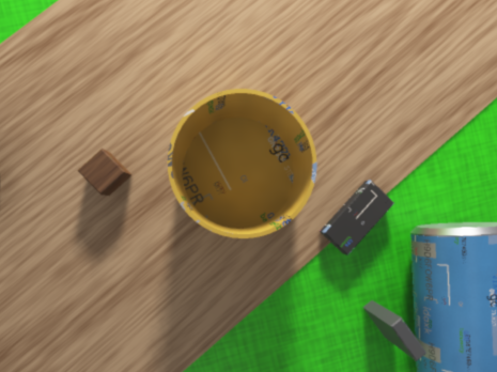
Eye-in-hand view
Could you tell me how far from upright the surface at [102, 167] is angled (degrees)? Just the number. 90
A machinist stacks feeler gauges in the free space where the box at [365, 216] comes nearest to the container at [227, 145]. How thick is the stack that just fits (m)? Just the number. 0.031
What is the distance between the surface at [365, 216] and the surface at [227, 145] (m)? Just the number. 0.110
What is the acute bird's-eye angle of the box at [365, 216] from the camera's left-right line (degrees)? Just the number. 47
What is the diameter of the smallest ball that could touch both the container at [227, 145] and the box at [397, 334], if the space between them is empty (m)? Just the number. 0.094
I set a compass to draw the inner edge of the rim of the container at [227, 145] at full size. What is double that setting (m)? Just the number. 0.079
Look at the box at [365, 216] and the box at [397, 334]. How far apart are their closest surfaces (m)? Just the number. 0.042
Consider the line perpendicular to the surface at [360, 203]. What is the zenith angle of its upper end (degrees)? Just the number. 1
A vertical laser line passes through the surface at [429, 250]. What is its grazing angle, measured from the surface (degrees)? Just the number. 21
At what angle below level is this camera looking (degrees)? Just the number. 85
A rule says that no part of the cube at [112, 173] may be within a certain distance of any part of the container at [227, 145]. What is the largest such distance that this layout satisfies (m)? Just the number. 0.032
